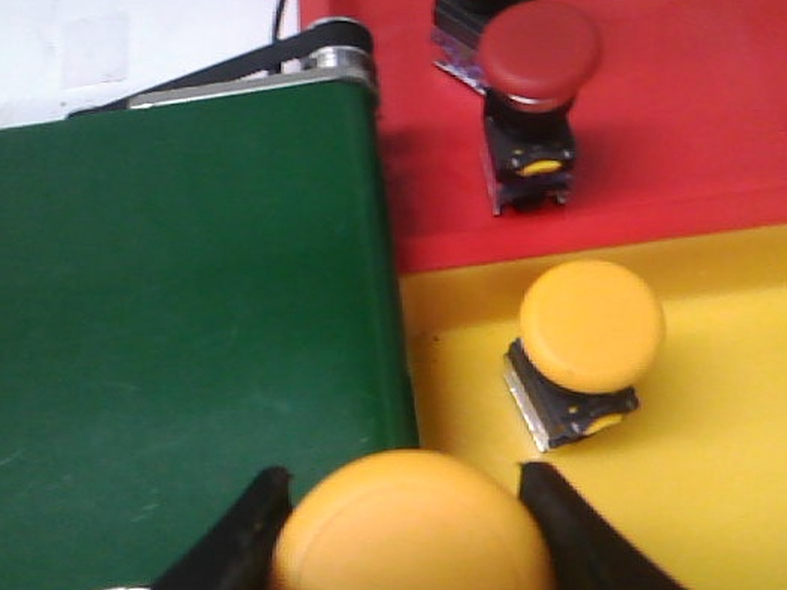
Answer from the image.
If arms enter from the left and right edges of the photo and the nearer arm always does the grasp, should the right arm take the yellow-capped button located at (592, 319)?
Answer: yes
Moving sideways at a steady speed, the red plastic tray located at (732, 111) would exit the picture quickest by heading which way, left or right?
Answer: right
